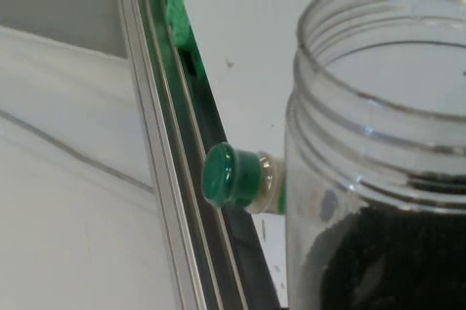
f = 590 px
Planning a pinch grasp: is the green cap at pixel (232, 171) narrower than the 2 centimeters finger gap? No
